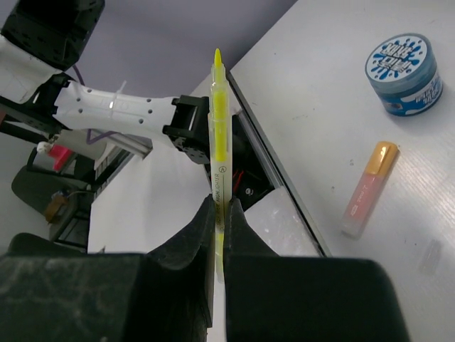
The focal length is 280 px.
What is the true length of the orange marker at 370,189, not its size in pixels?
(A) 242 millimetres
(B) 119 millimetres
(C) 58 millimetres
(B) 119 millimetres
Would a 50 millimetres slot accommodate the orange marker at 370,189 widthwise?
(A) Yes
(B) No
(A) Yes
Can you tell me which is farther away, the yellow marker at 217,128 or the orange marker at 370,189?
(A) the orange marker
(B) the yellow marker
(A) the orange marker
